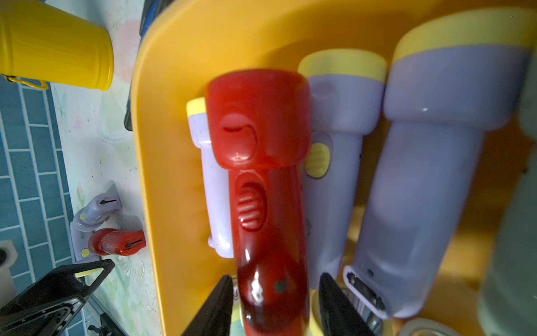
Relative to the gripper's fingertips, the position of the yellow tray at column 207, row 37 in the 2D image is higher.
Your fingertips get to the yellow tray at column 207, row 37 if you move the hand 3.8 cm to the left, 10.5 cm up and 6.9 cm forward.
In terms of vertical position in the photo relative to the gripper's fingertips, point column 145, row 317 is further down.
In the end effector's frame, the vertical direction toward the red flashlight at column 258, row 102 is up.
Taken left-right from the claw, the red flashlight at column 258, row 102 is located 0.5 cm to the left.
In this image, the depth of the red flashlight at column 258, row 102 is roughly 6.8 cm.
